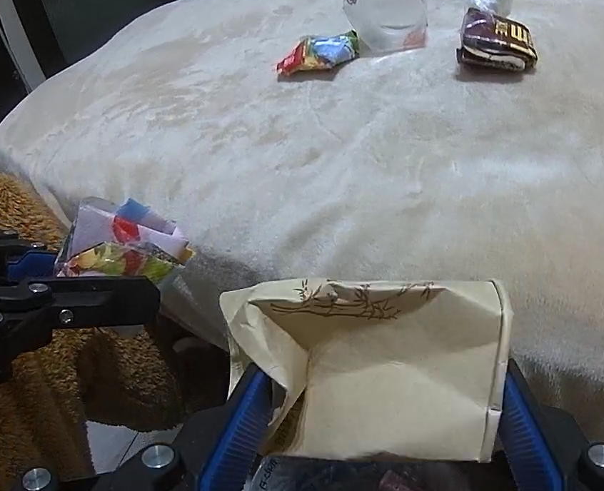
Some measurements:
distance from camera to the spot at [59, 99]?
approximately 51 cm
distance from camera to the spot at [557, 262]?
approximately 19 cm
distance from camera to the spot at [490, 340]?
approximately 10 cm
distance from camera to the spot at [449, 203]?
approximately 23 cm
